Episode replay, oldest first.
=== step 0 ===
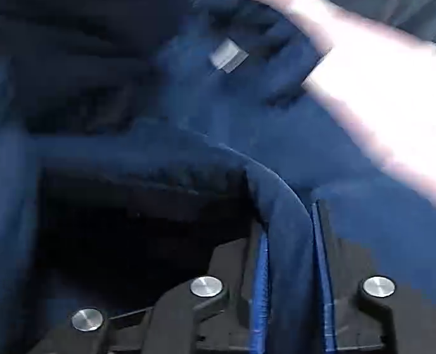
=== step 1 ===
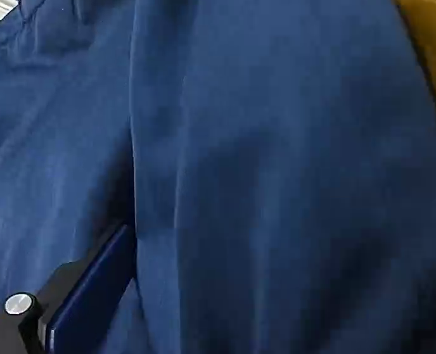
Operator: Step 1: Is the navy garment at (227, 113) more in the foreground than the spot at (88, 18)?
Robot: yes
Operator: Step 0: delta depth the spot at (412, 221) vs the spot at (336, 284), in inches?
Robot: 4.7
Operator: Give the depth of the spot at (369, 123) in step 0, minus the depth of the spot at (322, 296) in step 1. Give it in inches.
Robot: 11.5
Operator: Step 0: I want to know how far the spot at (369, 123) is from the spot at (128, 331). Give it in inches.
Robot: 13.2
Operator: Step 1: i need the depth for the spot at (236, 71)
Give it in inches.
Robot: 3.3
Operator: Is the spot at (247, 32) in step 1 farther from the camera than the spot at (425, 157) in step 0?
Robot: no
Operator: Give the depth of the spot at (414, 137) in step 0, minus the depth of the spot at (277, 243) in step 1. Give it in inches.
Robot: 11.0
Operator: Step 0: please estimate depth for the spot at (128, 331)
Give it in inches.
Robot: 3.2
